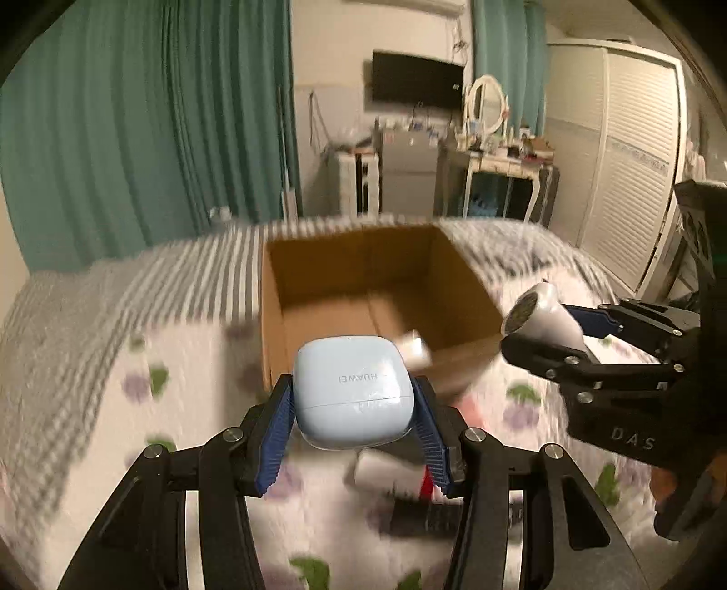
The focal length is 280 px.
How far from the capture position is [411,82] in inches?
59.47

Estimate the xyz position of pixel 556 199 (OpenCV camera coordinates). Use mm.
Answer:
(1790, -981, 1828)

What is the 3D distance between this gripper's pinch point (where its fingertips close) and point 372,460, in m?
0.15

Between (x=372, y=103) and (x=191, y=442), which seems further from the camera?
(x=372, y=103)

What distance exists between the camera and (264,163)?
6.100ft

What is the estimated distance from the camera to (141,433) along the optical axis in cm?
22.1

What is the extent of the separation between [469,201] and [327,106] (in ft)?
4.15

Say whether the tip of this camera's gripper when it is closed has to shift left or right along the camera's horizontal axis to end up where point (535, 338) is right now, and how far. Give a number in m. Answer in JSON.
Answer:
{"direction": "right", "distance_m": 0.101}

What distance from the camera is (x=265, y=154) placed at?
1.82 meters

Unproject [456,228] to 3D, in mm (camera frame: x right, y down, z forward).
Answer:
(231, -183, 574)

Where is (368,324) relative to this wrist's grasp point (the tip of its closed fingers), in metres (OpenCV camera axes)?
(0.021, -0.017, 0.232)

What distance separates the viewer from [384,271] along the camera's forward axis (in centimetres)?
37.7

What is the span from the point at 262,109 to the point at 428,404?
2.24m

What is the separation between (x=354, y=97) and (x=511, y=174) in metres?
1.30

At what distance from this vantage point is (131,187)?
1028 millimetres

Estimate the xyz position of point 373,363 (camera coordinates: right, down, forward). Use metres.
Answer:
(0.008, 0.021, 0.111)

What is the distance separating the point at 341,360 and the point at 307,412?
0.082 feet

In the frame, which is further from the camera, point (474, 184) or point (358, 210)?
point (474, 184)

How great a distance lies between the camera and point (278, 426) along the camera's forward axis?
8.9 centimetres

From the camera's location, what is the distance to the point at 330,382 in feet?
0.34

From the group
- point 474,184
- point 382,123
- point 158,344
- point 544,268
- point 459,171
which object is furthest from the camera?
point 474,184

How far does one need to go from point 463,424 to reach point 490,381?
0.26 m

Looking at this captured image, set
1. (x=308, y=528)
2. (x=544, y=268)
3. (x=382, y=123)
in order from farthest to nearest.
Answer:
(x=382, y=123) → (x=544, y=268) → (x=308, y=528)

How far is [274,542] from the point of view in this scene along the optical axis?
0.577 ft

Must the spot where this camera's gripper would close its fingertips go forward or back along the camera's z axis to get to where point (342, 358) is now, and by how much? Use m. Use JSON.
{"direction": "back", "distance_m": 0.019}

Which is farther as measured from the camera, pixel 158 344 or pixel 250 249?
pixel 250 249

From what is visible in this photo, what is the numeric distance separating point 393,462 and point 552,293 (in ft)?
0.64
